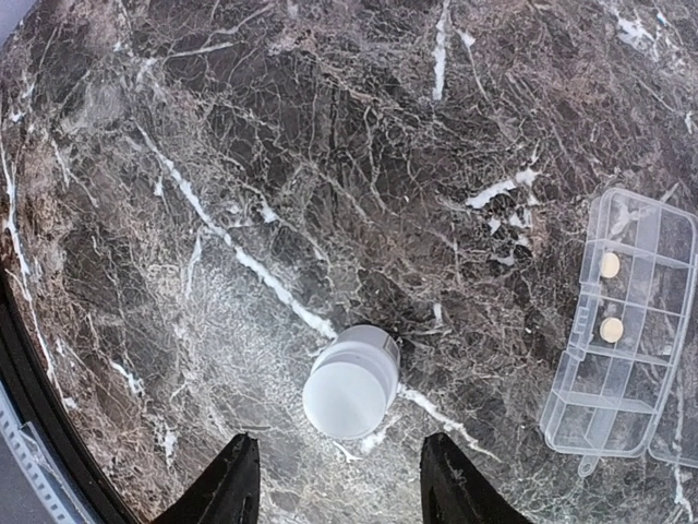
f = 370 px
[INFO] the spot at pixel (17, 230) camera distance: 221 mm.
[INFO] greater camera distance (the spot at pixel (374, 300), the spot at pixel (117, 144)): The spot at pixel (117, 144).
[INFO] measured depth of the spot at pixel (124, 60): 201 mm.
